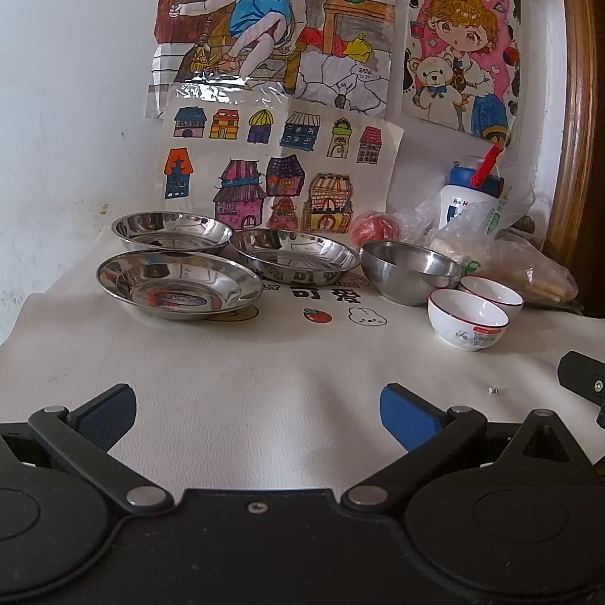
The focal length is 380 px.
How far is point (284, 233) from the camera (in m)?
0.528
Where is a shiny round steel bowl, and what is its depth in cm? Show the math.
Pixel: (182, 231)
Opposite edges: (113, 225), (231, 236)
Size in the image = √((231 - 113)² + (236 - 225)²) = 119 px
Actual size ≈ 15.4 cm
Distance = focal length · actual size / size in the image = 380 · 15.4 / 119 = 49.2 cm
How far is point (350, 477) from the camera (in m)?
0.174
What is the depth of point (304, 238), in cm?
52.6
